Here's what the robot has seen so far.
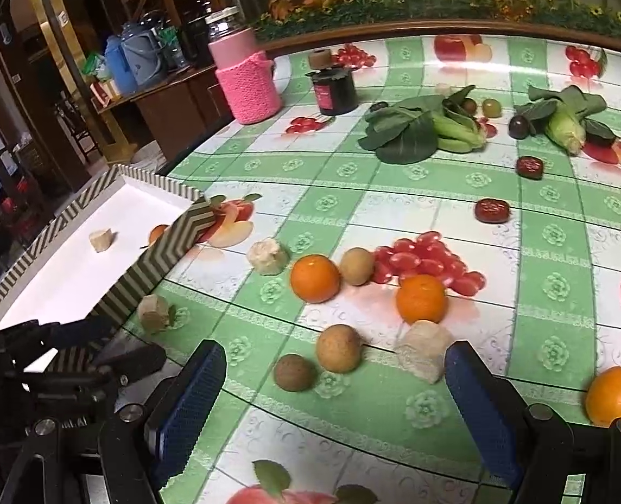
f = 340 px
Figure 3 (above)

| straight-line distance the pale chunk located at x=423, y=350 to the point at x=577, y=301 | 12 cm. |
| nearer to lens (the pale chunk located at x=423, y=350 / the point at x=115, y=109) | The pale chunk located at x=423, y=350. |
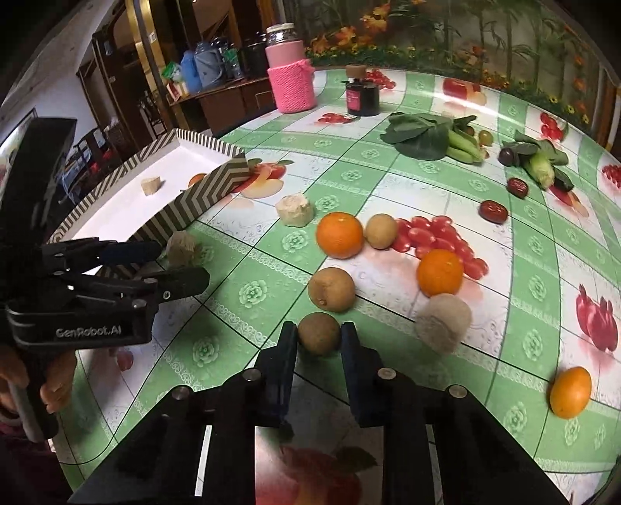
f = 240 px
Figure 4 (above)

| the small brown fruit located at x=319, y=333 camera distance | 11 cm. |
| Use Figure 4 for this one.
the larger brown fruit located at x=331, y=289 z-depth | 13 cm. |
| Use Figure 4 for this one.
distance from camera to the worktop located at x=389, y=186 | 21 cm. |
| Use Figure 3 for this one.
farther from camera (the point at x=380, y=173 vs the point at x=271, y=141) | The point at x=271, y=141. |
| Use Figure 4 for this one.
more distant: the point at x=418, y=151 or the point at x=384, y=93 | The point at x=384, y=93. |
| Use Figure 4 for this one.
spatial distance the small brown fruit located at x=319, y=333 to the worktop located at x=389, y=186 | 16 cm. |
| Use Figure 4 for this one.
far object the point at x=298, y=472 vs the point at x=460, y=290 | The point at x=460, y=290. |
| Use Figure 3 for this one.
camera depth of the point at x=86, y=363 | 23 cm. |
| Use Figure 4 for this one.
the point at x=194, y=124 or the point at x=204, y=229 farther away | The point at x=194, y=124. |
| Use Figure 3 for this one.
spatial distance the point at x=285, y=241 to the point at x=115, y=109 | 203 cm. |
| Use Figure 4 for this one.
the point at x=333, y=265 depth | 16 cm. |
